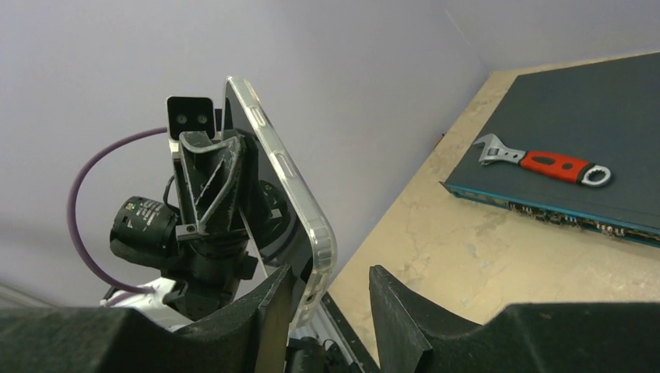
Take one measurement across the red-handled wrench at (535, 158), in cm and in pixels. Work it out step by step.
True size ≈ 21.1 cm
Edges: (483, 148), (611, 174)
Size in pixels = √((611 − 483)² + (174 − 148)²) = 131 px
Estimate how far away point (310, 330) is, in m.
0.780
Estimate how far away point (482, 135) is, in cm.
66.9
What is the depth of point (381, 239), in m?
0.793
